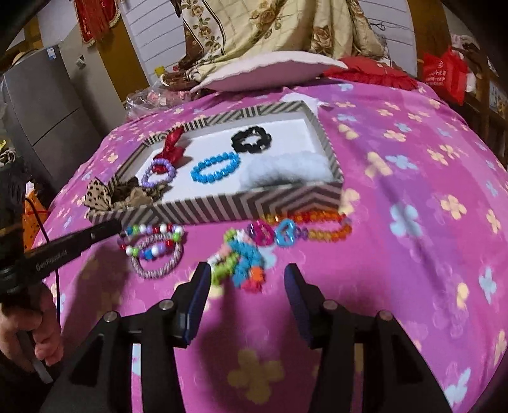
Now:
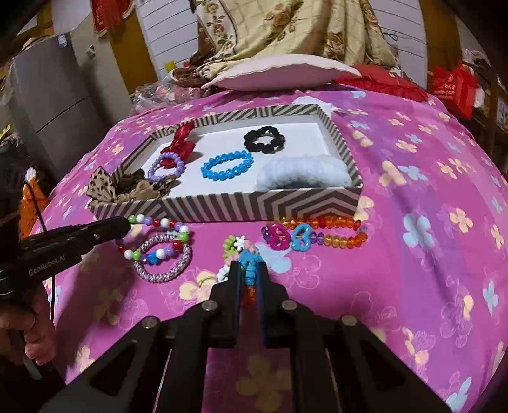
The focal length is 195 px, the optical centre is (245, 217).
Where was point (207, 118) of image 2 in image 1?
[196, 122]
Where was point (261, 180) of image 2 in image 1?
[243, 180]
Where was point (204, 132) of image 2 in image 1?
[194, 136]
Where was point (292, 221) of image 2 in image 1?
[276, 218]
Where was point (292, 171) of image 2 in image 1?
[272, 170]
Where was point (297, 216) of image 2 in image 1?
[281, 212]
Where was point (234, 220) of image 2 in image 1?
[221, 220]
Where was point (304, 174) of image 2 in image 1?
[282, 172]
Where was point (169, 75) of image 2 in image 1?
[159, 80]
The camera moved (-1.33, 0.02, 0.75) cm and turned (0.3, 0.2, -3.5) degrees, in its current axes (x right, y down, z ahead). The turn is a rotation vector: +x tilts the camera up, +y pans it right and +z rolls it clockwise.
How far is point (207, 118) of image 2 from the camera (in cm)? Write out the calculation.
Match in image 1: (196, 122)
Lens distortion: too large to triangulate
Depth ≈ 32.5 cm
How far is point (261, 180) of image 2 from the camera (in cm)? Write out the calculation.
Match in image 1: (243, 180)
Lens distortion: small
With the camera's turn undone = (243, 180) rotated by (-0.3, -0.2, 3.5) degrees = (245, 181)
Disparity in x = 245 − 261 = -16 px
Pixels from centre = 245 − 245 = 0 px
Depth = (focal length × move right − pixels from centre × move ahead) / disparity = (195 × (-1.33) − 0 × 0.75) / (-16) = (-259.35 − 0) / (-16) = -259.35 / (-16) = 16.2 cm
